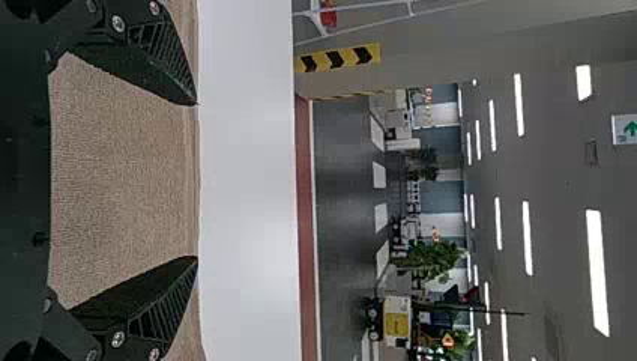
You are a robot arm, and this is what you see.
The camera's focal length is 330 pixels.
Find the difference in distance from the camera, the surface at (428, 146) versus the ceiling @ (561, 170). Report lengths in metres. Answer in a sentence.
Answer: Depth difference is 4.99 m.
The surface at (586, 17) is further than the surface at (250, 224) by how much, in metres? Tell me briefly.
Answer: Roughly 1.26 m farther from the camera.
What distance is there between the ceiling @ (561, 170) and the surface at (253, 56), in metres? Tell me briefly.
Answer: Just about 4.87 m.
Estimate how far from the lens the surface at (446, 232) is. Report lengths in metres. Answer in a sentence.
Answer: It's about 9.07 m away.
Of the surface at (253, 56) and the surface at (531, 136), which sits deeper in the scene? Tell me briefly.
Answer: Farther: the surface at (531, 136)
